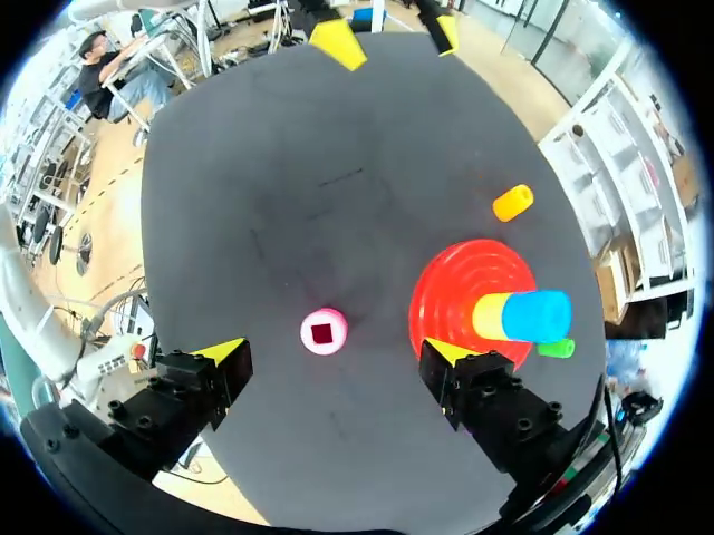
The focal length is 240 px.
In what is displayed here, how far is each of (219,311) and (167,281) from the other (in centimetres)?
9.4

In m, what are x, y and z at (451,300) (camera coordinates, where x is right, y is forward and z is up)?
(0.104, 0.211, -0.039)

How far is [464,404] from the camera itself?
6.2cm

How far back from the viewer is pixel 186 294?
0.794ft

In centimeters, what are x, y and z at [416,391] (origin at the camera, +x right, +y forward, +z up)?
(7.8, 21.7, -14.1)

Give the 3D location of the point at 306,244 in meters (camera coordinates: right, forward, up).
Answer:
(-0.040, 0.248, 0.017)

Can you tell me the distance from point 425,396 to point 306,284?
0.588 feet

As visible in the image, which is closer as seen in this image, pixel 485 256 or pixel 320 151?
pixel 485 256

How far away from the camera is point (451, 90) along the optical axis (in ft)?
0.948

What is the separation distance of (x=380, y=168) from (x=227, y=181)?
0.194 meters

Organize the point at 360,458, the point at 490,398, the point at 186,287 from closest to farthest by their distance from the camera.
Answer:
the point at 490,398 < the point at 360,458 < the point at 186,287

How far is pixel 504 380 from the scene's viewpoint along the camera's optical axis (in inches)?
2.35

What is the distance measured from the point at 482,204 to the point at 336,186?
0.182 metres

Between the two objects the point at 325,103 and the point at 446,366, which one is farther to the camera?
the point at 325,103

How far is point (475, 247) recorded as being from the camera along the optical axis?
220 mm

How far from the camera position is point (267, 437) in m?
0.211

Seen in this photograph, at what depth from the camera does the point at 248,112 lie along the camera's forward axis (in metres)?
0.287

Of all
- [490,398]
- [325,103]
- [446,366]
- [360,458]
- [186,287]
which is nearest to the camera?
[490,398]

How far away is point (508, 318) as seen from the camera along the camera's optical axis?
0.156 metres

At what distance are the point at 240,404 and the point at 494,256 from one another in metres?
0.331

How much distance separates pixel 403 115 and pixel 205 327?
375 mm

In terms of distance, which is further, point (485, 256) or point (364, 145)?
point (364, 145)

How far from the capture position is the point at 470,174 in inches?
10.23
